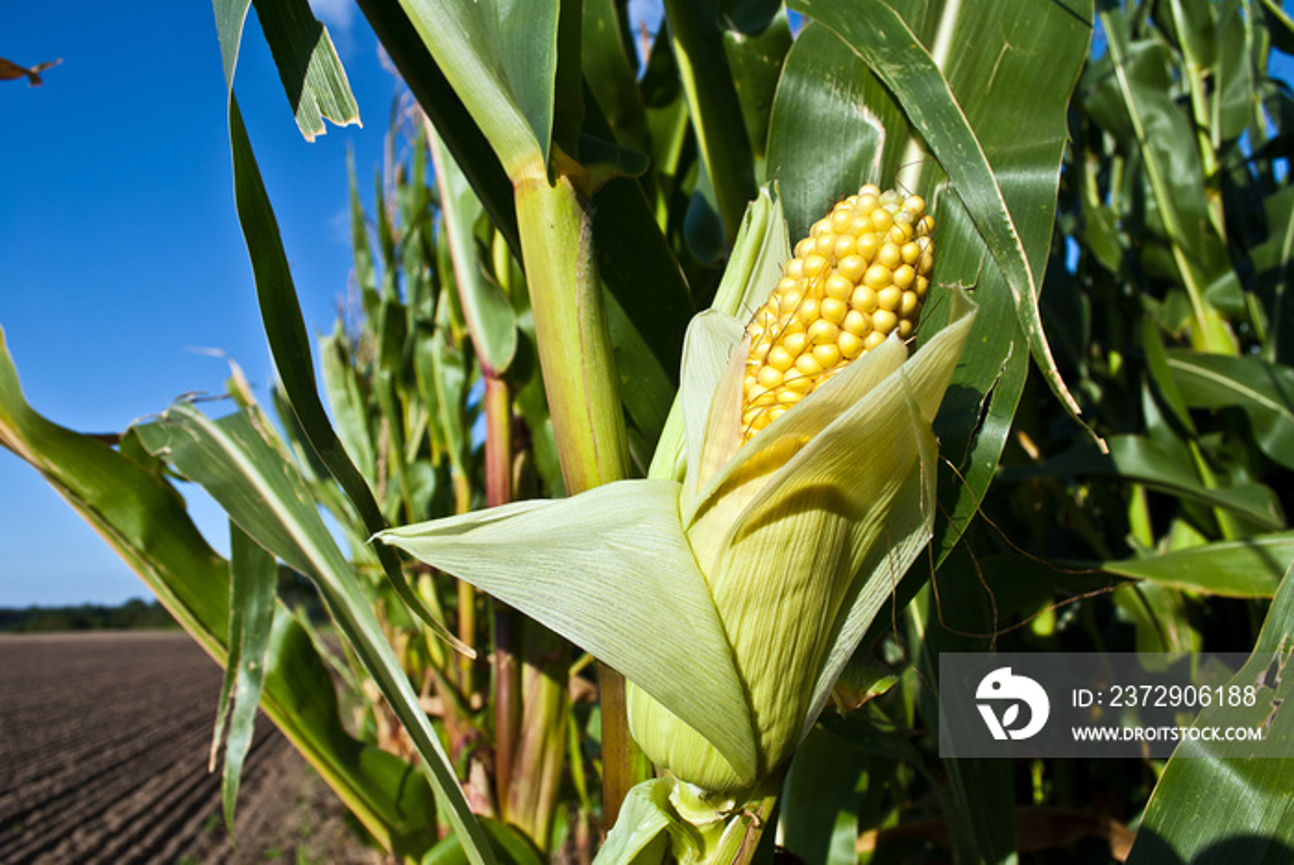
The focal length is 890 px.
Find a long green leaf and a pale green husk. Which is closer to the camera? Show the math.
Long green leaf: at (296, 352), depth ≈ 30.9 cm
Pale green husk: at (729, 542), depth ≈ 27.3 cm
Comparison: 27.3 < 30.9
Answer: pale green husk
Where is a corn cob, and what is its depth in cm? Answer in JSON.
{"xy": [838, 300], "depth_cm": 28.2}
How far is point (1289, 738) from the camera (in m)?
0.336
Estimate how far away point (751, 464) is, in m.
0.273
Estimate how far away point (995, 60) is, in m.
0.393
